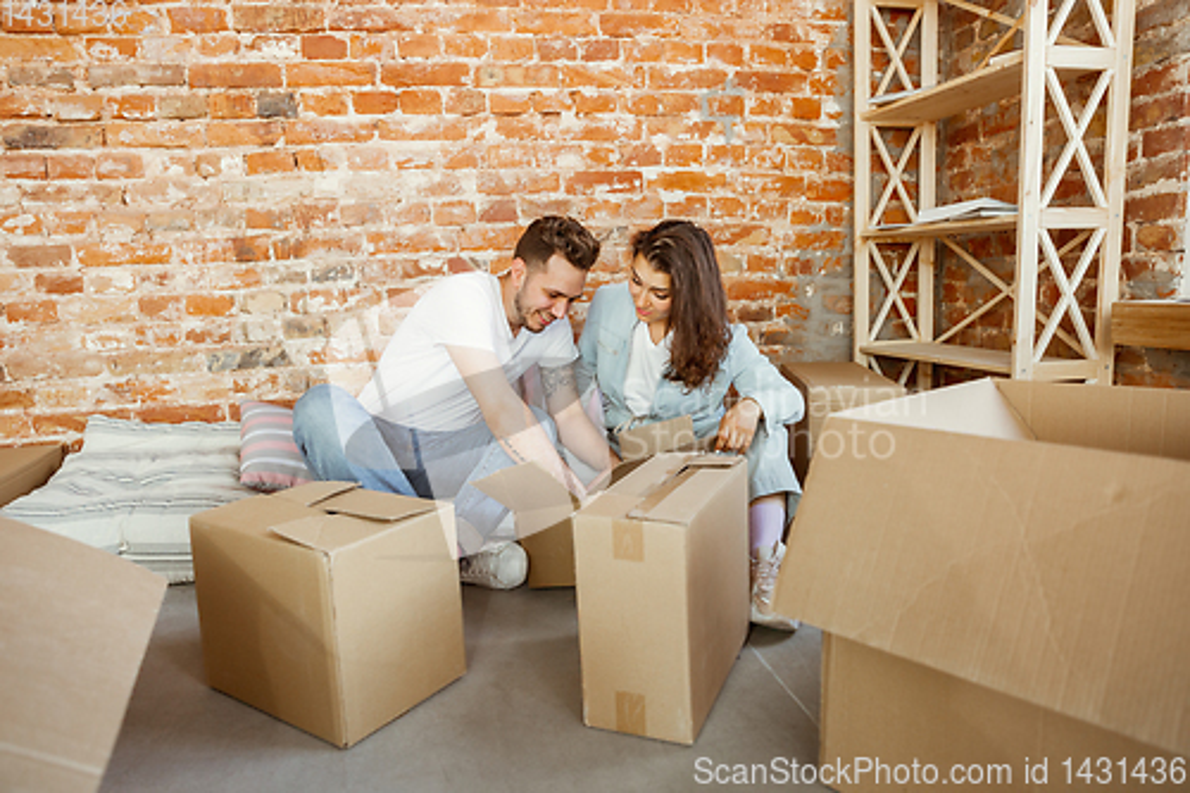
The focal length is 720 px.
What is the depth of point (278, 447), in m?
2.197
